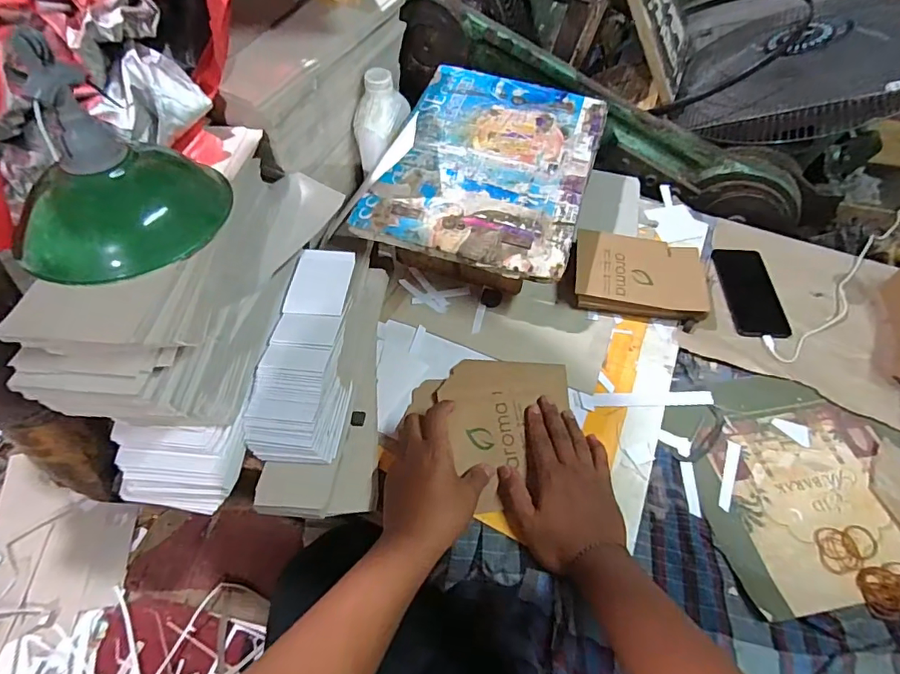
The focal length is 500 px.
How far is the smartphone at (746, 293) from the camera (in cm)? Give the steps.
Opposite edges: (713, 250), (790, 336)
Real span across the line of sight ≈ 18.0 cm
Apparent span = sqrt((790 - 713)^2 + (336 - 250)^2) = 115 px
Depth = focal length * real span / apparent span = 500 * 18.0 / 115 = 78.3 cm
